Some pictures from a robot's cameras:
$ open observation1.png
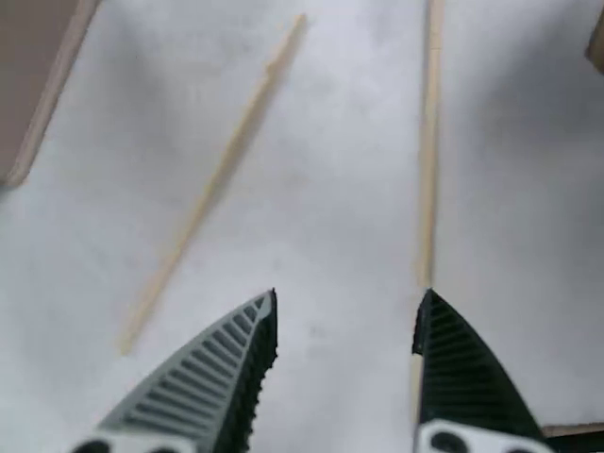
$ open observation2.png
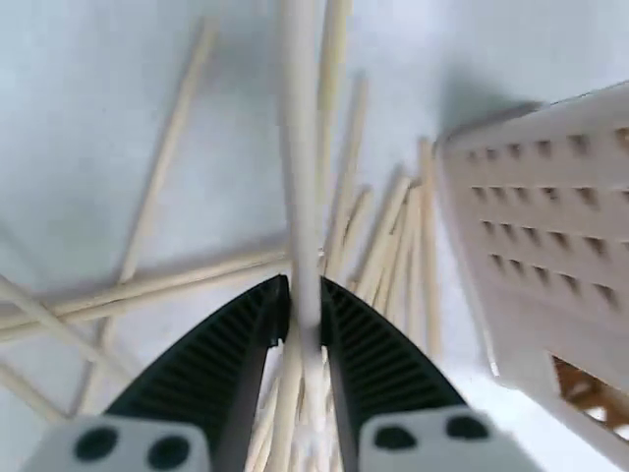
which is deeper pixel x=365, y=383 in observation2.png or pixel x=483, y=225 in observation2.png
Looks like pixel x=483, y=225 in observation2.png.
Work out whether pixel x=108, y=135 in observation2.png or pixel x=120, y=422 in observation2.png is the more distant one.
The more distant is pixel x=108, y=135 in observation2.png.
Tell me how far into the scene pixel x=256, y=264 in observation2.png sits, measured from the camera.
208 mm from the camera.
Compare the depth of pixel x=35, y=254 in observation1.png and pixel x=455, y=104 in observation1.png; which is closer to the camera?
The closer one is pixel x=455, y=104 in observation1.png.
